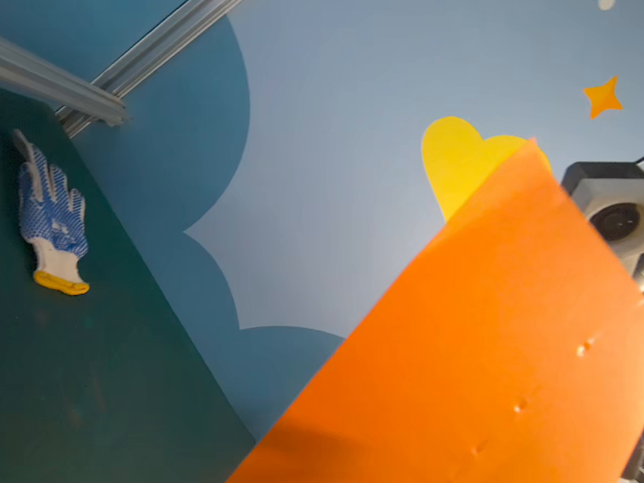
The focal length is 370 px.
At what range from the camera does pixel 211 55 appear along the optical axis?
596mm

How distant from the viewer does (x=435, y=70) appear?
0.627m

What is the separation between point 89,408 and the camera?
0.321 metres

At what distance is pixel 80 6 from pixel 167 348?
44.5 centimetres

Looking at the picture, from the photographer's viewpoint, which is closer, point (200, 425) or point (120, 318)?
point (120, 318)

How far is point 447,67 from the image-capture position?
62.7cm

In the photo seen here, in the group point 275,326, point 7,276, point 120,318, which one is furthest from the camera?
point 275,326

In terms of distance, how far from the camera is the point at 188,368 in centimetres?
55.3

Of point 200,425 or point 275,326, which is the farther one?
point 275,326

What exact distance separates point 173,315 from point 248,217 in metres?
0.207

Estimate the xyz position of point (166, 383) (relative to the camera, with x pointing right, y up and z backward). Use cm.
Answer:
(-22.2, -18.9, -47.5)

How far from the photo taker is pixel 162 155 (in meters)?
0.616

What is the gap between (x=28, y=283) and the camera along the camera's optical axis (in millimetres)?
323

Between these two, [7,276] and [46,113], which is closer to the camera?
[7,276]

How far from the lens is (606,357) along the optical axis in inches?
5.59

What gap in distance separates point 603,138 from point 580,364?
25.16 inches

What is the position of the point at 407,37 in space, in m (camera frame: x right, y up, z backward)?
(0.113, 0.272, -0.616)

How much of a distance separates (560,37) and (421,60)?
0.185 metres

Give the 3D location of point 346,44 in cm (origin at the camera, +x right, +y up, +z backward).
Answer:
(2.8, 27.0, -61.1)

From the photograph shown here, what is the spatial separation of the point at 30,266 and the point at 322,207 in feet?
1.434

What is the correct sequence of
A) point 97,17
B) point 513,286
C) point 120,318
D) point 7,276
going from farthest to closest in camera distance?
point 97,17, point 120,318, point 7,276, point 513,286

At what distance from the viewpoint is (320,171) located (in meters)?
0.635

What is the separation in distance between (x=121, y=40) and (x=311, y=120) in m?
0.313
